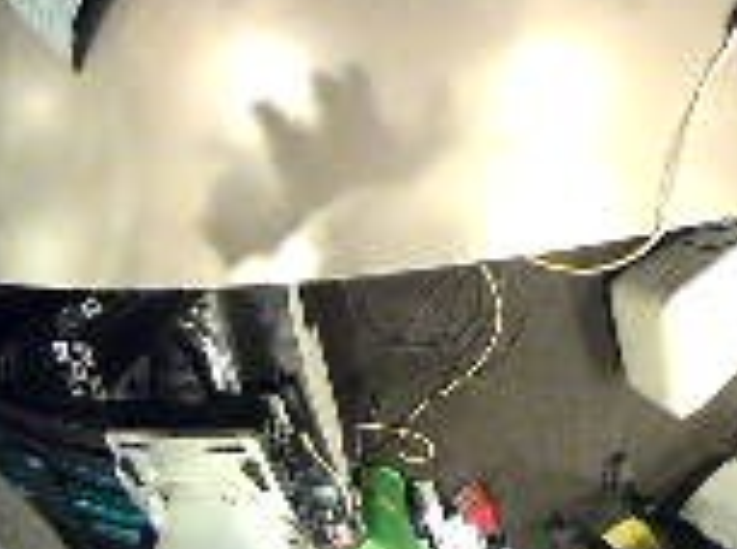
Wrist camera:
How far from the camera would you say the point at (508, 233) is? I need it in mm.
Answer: Looks like 276 mm.
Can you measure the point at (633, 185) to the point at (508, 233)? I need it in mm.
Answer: Roughly 141 mm in a straight line.
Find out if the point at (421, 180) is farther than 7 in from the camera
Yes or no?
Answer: Yes
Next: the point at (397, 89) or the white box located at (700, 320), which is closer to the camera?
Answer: The point at (397, 89) is closest.
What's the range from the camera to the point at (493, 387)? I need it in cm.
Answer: It's 116.1 cm away.
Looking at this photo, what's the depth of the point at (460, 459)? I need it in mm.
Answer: 1230 mm from the camera.
